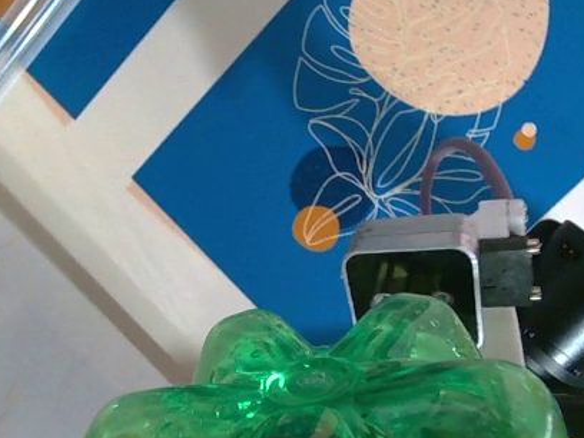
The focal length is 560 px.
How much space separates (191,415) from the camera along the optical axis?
71mm

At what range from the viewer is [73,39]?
0.79 metres

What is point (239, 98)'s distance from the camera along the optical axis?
0.74 m

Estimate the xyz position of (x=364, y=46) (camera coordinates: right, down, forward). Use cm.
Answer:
(9.0, -21.3, 70.8)

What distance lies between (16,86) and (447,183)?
599 mm

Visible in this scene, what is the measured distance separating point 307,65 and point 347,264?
0.58m

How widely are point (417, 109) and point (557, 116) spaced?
0.17m

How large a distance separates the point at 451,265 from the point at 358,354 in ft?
0.33

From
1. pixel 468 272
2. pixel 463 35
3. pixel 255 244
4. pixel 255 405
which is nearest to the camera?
pixel 255 405

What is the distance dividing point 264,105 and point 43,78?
0.31 metres

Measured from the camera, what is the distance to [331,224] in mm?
730

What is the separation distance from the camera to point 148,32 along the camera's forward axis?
30.07 inches

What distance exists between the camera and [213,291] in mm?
769

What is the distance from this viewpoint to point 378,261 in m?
0.18

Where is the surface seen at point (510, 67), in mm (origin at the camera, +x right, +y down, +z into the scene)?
(263, -182, 674)

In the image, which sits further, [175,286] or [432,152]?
[175,286]

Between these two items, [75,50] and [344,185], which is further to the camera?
[75,50]

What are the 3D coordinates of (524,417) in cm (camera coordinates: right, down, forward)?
(2.9, 2.5, 6.7)

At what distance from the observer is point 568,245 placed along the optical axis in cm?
24.4

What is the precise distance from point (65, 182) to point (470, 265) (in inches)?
28.95

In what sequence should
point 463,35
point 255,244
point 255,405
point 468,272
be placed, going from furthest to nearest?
point 255,244 → point 463,35 → point 468,272 → point 255,405

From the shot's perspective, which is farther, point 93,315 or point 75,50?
point 75,50

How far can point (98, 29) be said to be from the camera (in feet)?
2.55
